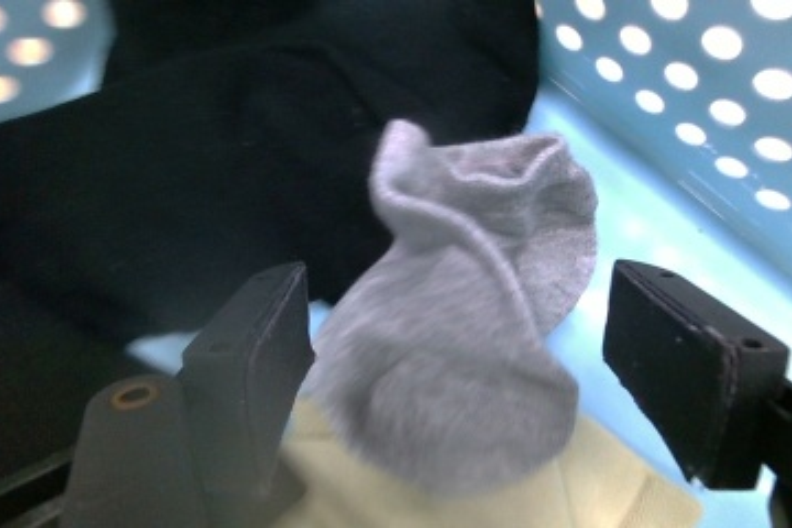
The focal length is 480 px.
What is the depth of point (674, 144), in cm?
14.6
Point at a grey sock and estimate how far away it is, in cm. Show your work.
Location: (441, 386)
Edge pixels: (429, 491), (473, 144)
Span in pixels = √((473 - 429)² + (491 - 144)²) = 350 px
Physical span ≈ 8.7 cm
Distance from the camera = focal length · physical span / span in pixels = 480 · 8.7 / 350 = 11.9 cm
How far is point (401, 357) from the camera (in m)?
0.122
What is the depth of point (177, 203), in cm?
14.9
